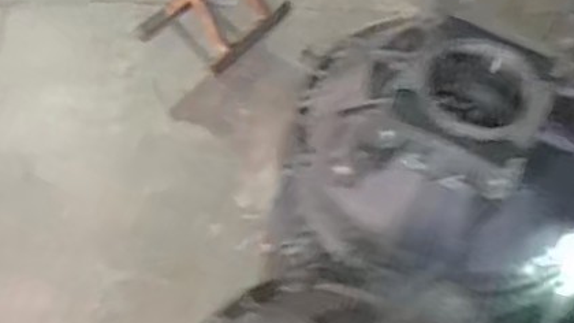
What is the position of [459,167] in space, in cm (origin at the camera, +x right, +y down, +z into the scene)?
(18.2, 0.6, 81.5)

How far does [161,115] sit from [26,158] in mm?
320

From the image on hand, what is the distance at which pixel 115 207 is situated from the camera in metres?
1.60

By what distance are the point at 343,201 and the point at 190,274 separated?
0.82m

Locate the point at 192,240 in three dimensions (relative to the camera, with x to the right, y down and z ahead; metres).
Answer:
(-0.204, 0.168, 1.631)

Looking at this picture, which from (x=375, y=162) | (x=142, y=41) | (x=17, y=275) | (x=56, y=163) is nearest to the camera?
(x=375, y=162)

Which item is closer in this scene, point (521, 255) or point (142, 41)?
point (521, 255)

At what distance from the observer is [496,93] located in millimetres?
928

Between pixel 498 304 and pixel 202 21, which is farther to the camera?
pixel 202 21

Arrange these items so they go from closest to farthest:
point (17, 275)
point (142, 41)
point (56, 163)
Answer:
point (17, 275) < point (56, 163) < point (142, 41)

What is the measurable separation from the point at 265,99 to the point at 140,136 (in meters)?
0.33

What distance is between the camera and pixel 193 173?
168.2 cm

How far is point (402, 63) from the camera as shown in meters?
0.90

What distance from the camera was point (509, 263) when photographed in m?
0.85

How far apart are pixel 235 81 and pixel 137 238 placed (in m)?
0.49

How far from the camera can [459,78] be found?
36.57 inches

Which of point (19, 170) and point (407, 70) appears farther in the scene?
point (19, 170)

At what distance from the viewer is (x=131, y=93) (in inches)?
71.36

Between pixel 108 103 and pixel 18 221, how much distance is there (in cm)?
35.9

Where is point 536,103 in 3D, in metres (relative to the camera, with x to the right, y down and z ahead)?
(0.277, -0.065, 0.859)

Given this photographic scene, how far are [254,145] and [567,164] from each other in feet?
3.29

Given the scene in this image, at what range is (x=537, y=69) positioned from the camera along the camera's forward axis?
87.7 cm

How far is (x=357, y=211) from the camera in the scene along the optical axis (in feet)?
2.83
